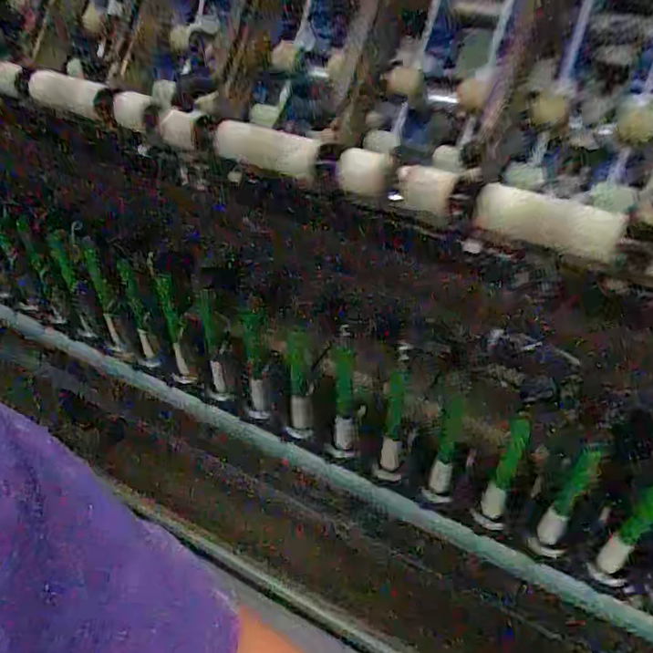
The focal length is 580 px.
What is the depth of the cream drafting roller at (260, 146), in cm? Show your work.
Opposite edges: (214, 136), (316, 161)
Actual size ~ 10.6 cm
Apparent size = sqrt((316 - 214)**2 + (161 - 136)**2) = 105 px
Depth = focal length * actual size / apparent size = 580 * 10.6 / 105 = 58.6 cm
